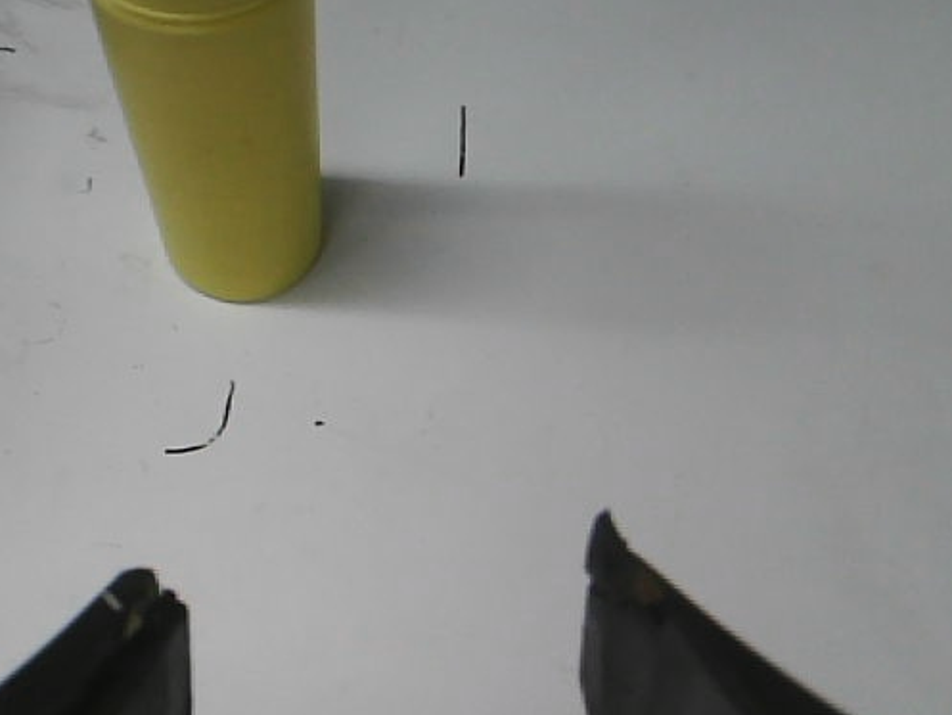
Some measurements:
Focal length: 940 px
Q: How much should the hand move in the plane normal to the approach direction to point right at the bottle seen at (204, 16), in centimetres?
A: Go 4.4 cm to the left and 7.1 cm up.
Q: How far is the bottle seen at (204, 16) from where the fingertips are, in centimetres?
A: Looks like 17.9 cm.
